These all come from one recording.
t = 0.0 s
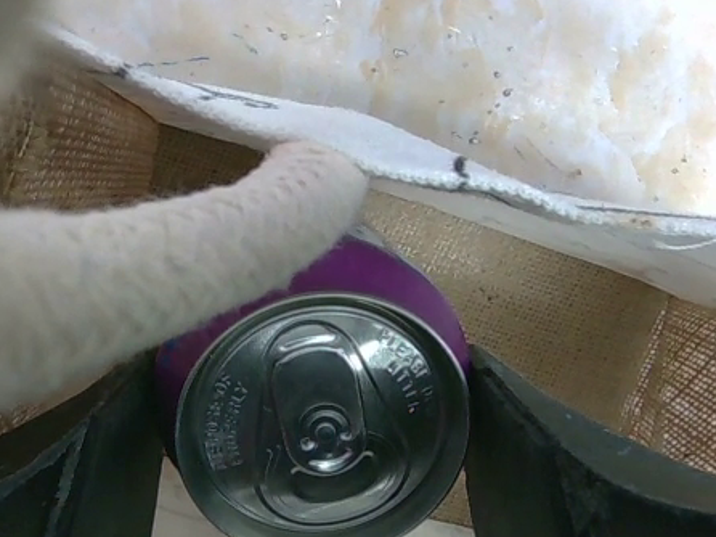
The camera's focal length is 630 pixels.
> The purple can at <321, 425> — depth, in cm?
11.2
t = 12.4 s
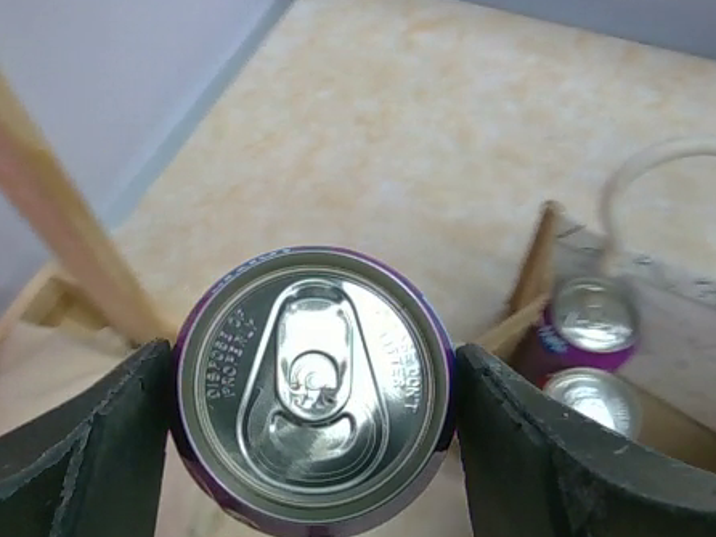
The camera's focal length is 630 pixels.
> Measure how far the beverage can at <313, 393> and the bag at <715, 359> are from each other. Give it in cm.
40.2
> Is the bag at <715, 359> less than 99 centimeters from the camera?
Yes
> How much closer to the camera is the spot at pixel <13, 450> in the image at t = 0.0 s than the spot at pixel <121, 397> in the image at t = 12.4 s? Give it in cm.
2.2
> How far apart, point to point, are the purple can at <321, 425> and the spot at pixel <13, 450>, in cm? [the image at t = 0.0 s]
5.0
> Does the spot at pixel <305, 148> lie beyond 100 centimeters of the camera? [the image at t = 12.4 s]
No
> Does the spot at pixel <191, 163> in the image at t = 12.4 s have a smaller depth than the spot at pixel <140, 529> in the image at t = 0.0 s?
No
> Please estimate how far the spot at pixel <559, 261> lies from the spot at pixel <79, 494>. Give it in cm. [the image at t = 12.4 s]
38.9
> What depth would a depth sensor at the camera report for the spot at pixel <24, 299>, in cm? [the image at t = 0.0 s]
7.1
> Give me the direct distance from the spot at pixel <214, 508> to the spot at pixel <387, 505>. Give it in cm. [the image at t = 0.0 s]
3.3
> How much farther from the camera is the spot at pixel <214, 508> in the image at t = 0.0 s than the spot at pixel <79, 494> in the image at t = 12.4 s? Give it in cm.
3.1
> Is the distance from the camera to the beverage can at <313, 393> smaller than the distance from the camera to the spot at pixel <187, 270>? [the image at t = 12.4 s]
Yes
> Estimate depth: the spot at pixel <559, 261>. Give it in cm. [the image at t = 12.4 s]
43.0
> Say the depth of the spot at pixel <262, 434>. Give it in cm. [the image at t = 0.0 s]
11.1
